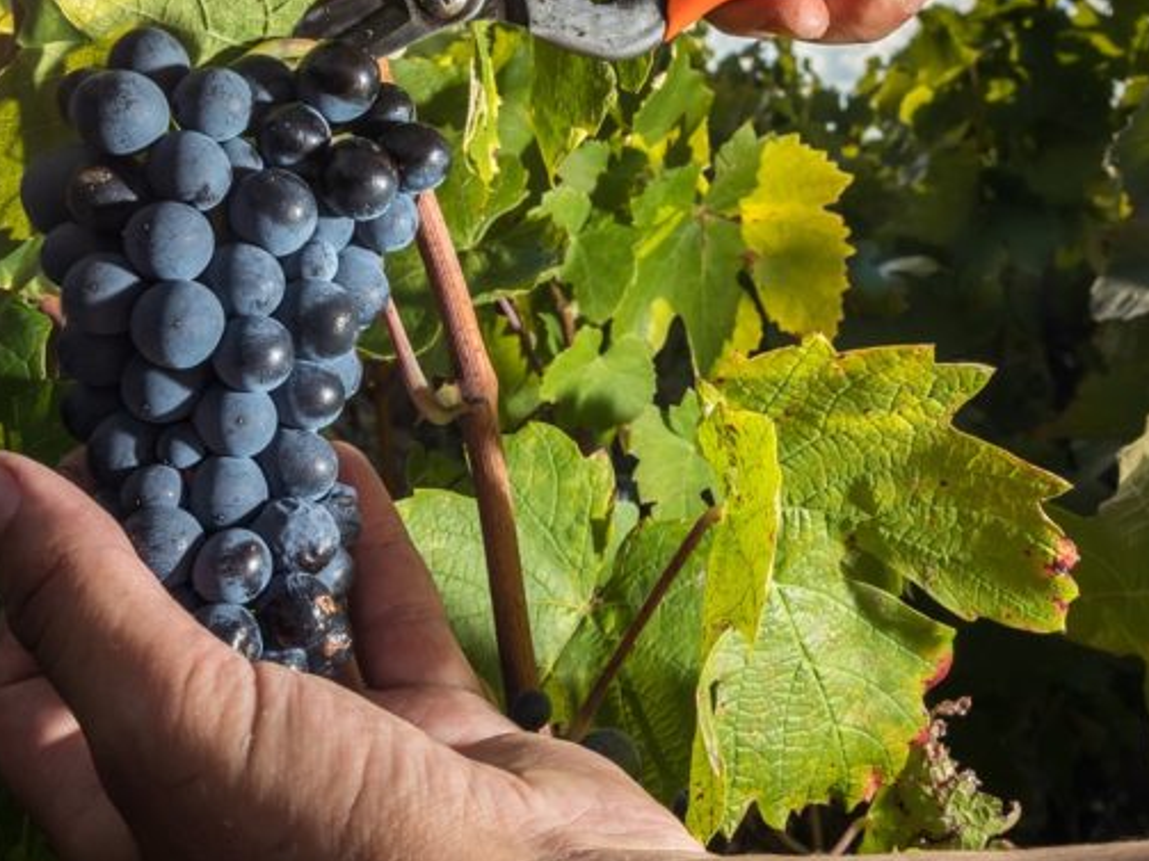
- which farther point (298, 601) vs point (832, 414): point (832, 414)
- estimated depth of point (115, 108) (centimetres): 42.4
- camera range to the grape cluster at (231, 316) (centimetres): 44.1
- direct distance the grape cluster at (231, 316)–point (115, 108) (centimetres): 4.7
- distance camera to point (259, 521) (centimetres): 45.6
